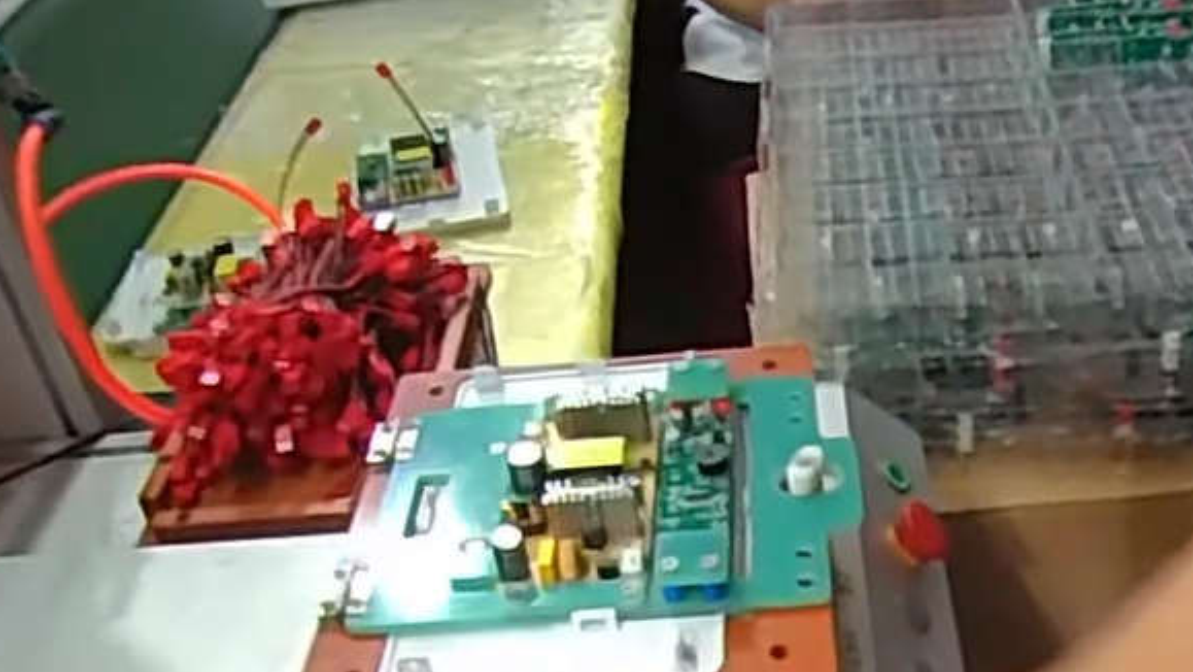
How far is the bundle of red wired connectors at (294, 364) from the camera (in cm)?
71.8
